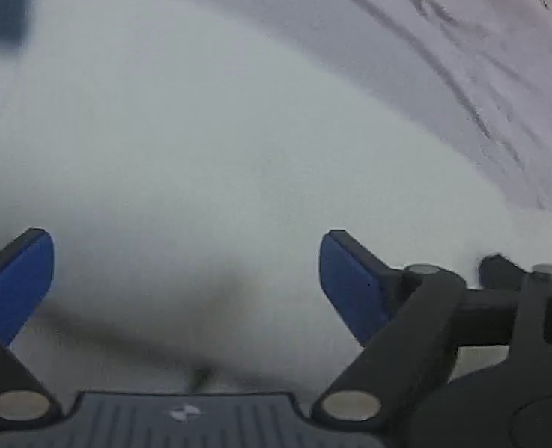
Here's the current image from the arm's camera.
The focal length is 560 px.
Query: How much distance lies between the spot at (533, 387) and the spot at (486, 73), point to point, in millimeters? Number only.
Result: 758
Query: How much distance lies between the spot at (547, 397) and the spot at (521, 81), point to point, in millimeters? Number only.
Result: 864
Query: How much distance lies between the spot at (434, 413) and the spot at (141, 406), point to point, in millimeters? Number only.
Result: 36
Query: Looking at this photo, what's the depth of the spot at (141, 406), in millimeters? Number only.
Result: 65
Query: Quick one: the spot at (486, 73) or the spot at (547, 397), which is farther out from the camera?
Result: spot at (486, 73)
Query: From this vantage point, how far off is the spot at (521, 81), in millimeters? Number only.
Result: 816
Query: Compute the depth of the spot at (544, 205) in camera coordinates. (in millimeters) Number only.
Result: 647
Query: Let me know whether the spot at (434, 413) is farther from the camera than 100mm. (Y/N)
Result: N
